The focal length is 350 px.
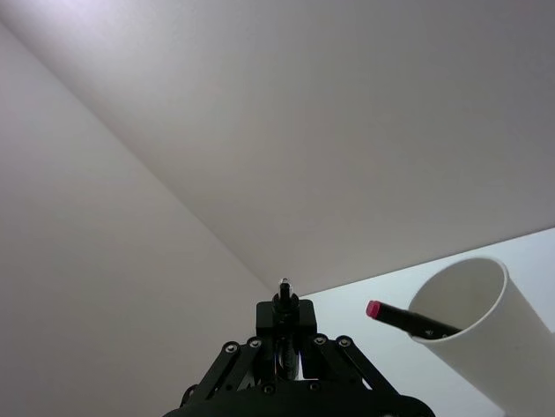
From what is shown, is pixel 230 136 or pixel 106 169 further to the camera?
pixel 106 169

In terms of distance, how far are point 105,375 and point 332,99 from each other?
67.9cm

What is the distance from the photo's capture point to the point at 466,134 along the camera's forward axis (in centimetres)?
40.2

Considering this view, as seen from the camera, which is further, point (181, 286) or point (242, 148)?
point (181, 286)

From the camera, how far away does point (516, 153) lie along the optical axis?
38.4 centimetres

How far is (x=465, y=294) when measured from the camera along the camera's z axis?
0.30 metres

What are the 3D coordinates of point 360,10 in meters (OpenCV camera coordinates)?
(0.091, -0.217, 0.376)

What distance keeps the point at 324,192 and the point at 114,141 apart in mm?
550

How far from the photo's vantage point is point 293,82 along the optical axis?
0.49 m

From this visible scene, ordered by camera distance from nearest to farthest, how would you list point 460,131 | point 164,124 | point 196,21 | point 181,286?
point 460,131 < point 196,21 < point 164,124 < point 181,286

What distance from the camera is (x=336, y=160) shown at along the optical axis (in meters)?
0.55

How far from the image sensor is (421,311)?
29.5cm

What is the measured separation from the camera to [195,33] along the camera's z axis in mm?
527

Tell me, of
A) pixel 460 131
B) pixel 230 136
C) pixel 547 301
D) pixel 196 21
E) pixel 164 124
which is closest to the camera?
pixel 547 301

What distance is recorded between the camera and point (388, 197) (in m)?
0.54

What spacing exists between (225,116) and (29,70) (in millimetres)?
521

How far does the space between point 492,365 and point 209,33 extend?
0.53 meters

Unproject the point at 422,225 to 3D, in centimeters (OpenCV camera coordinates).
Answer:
(22.3, 2.6, 53.3)

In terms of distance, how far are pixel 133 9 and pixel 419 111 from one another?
48.2 centimetres

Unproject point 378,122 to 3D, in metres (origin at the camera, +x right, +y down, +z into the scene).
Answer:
(0.133, -0.114, 0.457)

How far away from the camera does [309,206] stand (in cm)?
65.6

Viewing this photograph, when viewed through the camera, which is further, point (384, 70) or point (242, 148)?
point (242, 148)

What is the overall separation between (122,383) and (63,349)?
0.13 m
